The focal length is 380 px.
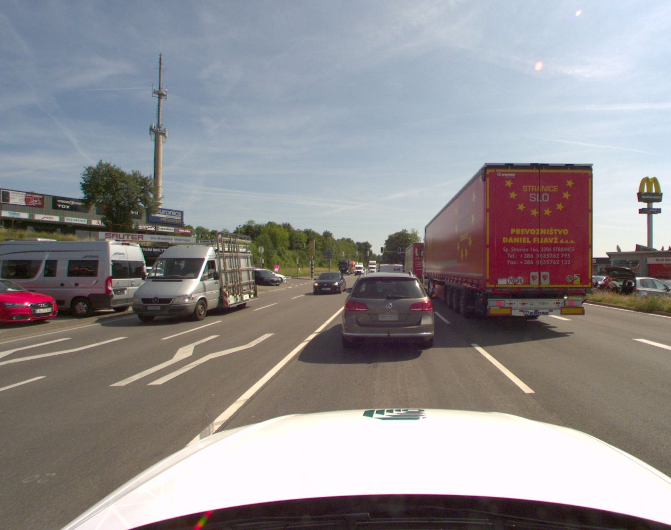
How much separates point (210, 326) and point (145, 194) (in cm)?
6178

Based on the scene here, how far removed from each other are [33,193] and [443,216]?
78.5m

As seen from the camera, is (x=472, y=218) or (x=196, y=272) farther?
(x=196, y=272)

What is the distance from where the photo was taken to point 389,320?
6.44 meters

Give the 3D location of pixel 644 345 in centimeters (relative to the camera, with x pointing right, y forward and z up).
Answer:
(601, 650, -155)

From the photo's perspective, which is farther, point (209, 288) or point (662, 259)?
point (662, 259)

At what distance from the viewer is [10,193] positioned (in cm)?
6858

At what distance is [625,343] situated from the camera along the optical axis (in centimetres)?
685

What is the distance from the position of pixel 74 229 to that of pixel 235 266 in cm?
7242

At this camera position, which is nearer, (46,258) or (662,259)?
(46,258)

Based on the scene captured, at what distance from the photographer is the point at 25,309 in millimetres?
12327

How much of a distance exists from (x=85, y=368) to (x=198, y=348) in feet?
5.80

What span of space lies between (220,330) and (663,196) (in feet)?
177

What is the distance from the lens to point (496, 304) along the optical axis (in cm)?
865

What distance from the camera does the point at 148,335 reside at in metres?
10.1

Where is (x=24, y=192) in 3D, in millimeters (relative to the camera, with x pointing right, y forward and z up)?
(-50012, 69779, 11637)

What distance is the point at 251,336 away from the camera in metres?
9.41

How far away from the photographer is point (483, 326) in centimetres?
886

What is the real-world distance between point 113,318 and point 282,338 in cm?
826

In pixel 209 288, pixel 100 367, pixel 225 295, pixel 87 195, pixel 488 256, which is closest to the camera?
pixel 100 367

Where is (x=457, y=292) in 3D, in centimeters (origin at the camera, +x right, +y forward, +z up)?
(412, 1203, -92)

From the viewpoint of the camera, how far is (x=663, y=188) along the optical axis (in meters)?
41.0

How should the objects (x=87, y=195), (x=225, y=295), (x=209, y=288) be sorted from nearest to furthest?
(x=209, y=288) → (x=225, y=295) → (x=87, y=195)
